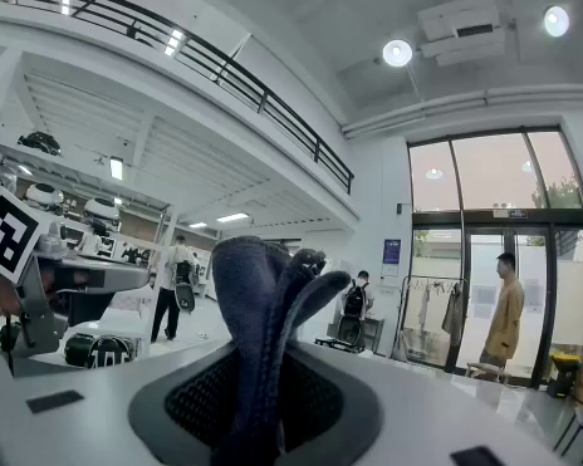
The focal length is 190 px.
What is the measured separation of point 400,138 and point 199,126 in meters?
4.015

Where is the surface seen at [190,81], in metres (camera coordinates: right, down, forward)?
(-0.885, -1.463, 1.384)

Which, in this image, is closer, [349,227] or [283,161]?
[283,161]

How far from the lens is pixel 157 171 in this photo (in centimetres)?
293.9

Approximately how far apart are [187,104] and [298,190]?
1.700 metres

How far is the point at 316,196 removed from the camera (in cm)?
282.0

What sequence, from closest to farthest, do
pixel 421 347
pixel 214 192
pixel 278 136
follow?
pixel 278 136
pixel 421 347
pixel 214 192

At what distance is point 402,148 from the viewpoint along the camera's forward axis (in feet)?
12.089

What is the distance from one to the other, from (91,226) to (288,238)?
13.916 feet

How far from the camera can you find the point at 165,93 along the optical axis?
130.2 centimetres

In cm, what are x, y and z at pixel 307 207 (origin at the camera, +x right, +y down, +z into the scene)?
(31.8, -50.5, 384.9)

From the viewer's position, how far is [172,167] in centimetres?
281.8

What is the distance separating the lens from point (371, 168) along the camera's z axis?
13.213 ft

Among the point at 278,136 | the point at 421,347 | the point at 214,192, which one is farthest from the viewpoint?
the point at 214,192

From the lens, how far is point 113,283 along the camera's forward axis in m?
0.144

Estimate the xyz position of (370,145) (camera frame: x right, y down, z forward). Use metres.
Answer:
(1.848, -2.032, 4.201)

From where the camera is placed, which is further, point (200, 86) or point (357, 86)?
point (357, 86)

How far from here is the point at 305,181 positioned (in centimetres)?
264.8

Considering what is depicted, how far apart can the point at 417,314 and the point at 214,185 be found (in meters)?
4.249

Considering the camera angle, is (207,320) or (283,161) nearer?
(283,161)

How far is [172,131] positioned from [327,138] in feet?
9.650

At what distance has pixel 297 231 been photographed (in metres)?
4.788

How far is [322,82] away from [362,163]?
1.957 meters
